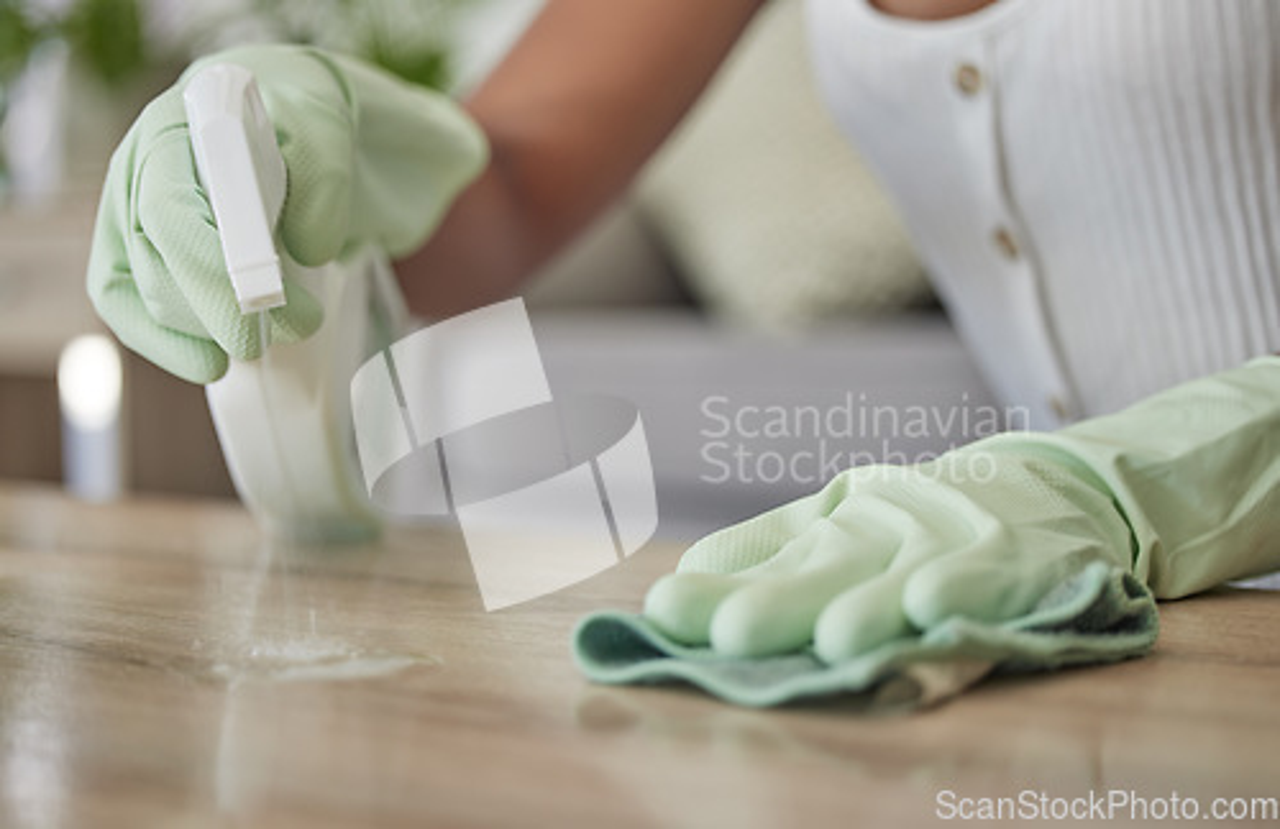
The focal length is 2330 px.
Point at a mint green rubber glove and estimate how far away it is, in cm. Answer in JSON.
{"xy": [323, 216], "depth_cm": 91.5}
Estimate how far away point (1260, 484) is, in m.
0.86
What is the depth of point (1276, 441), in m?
0.87
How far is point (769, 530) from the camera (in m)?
0.80
